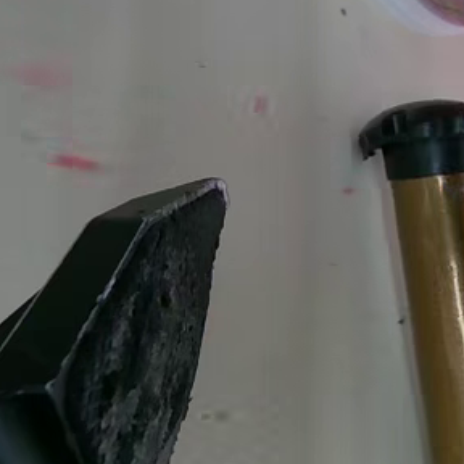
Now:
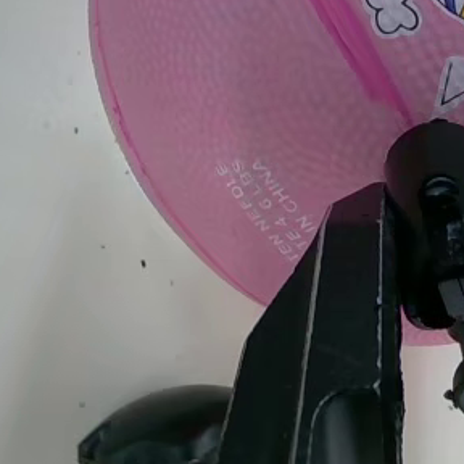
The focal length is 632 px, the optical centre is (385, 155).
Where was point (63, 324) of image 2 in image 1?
[303, 50]
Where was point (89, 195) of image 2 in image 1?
out of view
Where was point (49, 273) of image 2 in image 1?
[288, 3]
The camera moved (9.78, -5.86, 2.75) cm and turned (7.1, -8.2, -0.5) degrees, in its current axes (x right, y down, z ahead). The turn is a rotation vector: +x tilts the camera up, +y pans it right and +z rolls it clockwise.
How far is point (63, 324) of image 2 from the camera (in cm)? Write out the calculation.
In image 1: (303, 50)
Lens distortion: too large to triangulate
Depth ≈ 18.3 cm
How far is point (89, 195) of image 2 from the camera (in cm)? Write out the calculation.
In image 1: out of view, so can't triangulate
Depth ≈ 19.7 cm
